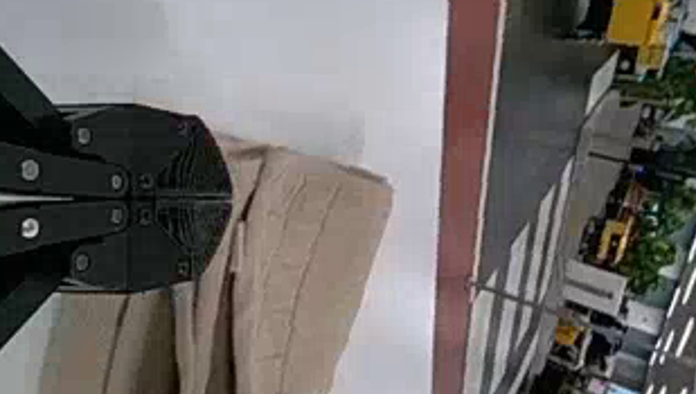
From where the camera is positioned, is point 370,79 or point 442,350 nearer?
point 370,79

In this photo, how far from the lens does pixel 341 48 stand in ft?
1.167

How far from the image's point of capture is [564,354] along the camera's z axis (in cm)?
785.4

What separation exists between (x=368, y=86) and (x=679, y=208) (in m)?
12.299

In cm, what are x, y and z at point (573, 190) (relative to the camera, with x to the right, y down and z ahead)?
(307.4, -9.2, 638.7)

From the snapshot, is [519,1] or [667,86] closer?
[519,1]

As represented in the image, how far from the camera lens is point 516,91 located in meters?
3.474

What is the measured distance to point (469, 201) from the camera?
10.627ft

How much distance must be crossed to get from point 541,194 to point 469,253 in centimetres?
185.2

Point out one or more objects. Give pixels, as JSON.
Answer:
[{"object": "towel", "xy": [311, 269]}]

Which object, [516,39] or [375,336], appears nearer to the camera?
[375,336]

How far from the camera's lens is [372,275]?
48.1 centimetres

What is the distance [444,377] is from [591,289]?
4222 millimetres

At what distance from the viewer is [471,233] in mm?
3433

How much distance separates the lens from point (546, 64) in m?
3.922

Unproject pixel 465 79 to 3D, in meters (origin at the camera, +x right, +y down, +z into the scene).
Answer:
(0.660, -0.658, 2.690)

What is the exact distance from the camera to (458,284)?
3.511 m

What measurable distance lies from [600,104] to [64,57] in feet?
24.887
